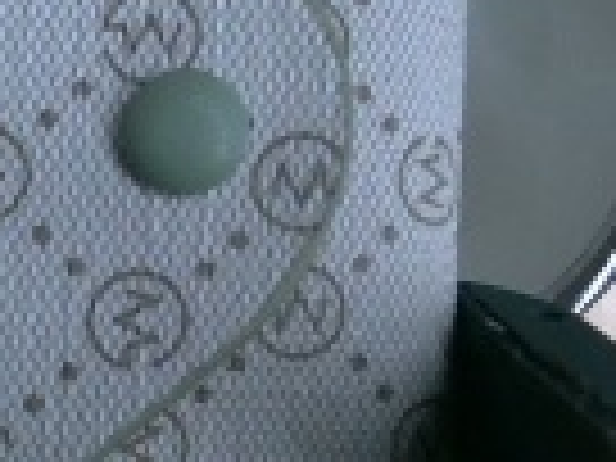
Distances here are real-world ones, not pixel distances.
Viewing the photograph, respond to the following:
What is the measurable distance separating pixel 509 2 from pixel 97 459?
0.279 feet

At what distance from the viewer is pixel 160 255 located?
81 millimetres

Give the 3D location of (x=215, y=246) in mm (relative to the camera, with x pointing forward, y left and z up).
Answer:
(82, 8, -1)

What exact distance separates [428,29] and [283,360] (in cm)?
3.0

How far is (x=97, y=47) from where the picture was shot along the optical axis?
0.078 metres

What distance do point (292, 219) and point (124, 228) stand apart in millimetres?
14

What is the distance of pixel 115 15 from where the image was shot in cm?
7.8

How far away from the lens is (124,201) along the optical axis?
0.261 feet

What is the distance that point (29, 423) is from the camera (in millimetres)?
79

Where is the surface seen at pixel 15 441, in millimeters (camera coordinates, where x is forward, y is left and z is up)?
(79, 24, -18)

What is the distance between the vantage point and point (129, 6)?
79 mm

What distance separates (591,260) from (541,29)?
1.15 inches

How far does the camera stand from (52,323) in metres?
0.079

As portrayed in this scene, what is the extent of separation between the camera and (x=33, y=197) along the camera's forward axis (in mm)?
77

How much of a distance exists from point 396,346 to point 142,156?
27mm

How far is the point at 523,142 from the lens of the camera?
136mm

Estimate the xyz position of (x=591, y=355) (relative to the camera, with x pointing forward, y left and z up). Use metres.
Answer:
(0.086, -0.022, -0.010)
